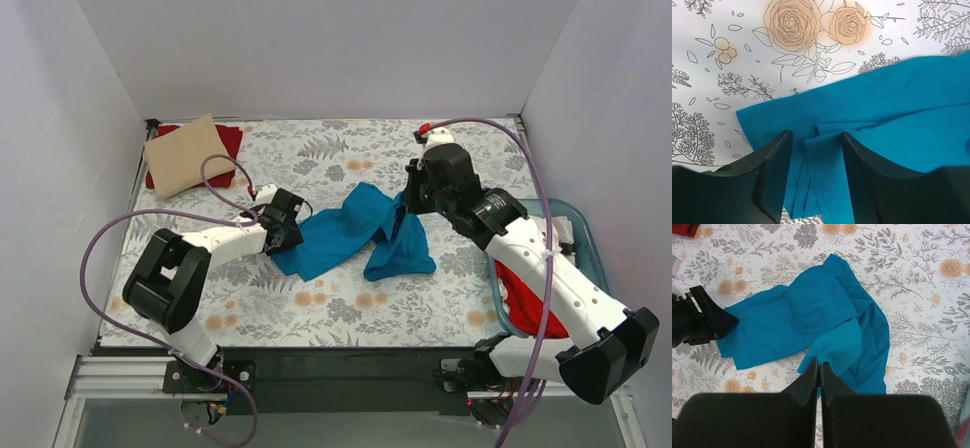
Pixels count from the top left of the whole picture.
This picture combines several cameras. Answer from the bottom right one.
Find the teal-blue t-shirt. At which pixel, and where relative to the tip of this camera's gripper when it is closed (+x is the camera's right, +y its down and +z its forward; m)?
[811,313], offset (-0.015, -0.064, 0.179)

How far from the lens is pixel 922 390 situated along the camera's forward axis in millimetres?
347

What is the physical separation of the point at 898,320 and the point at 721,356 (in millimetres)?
401

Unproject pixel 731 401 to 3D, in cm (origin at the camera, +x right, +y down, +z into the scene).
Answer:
(-1.6, 1.2, 3.3)

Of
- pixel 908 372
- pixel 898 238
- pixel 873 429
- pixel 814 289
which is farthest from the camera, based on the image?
pixel 898 238

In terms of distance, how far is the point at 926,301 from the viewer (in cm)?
35.9

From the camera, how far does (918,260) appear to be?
1.207 feet

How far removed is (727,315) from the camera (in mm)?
381

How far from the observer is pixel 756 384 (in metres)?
0.408

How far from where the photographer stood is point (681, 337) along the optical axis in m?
0.291

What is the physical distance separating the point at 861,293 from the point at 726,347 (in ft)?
1.059

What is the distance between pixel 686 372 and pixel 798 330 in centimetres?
30.5

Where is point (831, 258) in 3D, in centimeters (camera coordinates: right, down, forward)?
(2.2, -17.0, 39.1)

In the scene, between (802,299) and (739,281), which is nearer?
(802,299)

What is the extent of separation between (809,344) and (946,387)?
273 millimetres

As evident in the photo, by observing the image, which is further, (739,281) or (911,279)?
(739,281)

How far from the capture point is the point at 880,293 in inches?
14.80

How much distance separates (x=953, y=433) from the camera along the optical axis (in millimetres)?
330
